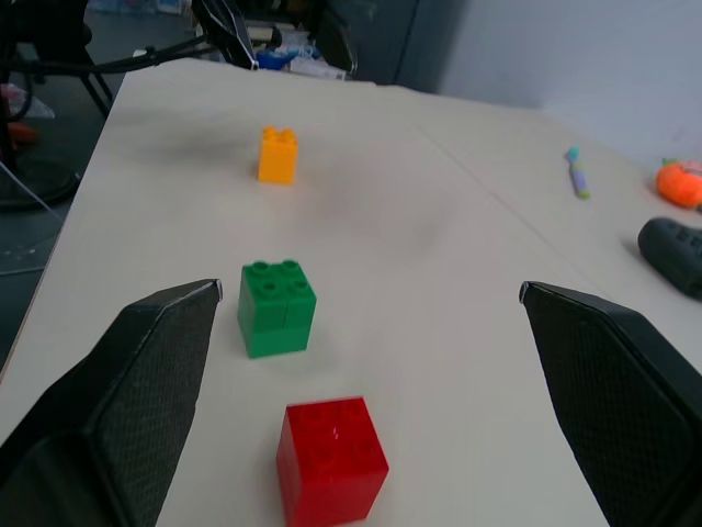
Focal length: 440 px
[request] How far should the jaws open to grab the yellow-orange cube @ <276, 156>? Report lengths in cm. Format: JSON
[reply] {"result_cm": 3.2}
[request] Sanity check: how long is the yellow-orange cube @ <276, 156> really? Report lengths in cm. Format: JSON
[reply] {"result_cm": 4.6}
[request] Between the yellow-orange cube @ <276, 156> and the red cube @ <331, 461>, which is nearer the lens? Format: JSON
[reply] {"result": "red cube"}
